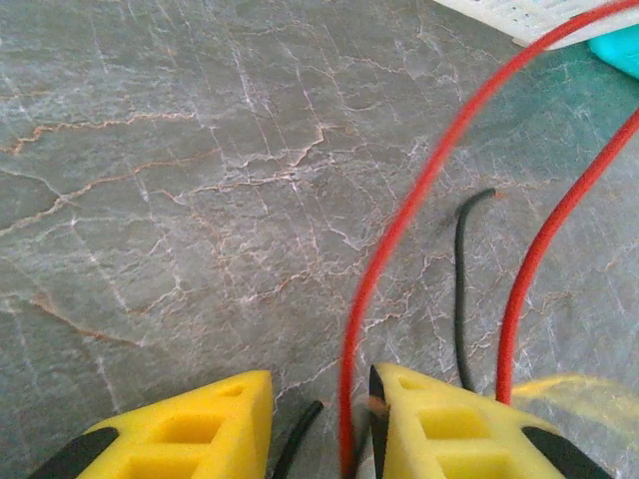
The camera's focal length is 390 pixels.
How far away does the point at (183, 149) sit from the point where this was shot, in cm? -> ~10.2 centimeters
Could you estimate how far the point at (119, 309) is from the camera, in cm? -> ~8.6 centimeters
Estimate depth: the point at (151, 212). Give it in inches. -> ~3.7 inches
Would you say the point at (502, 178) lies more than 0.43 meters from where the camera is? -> no
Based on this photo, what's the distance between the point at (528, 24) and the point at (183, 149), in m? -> ~0.185 meters
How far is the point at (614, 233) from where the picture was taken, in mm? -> ~234 millimeters
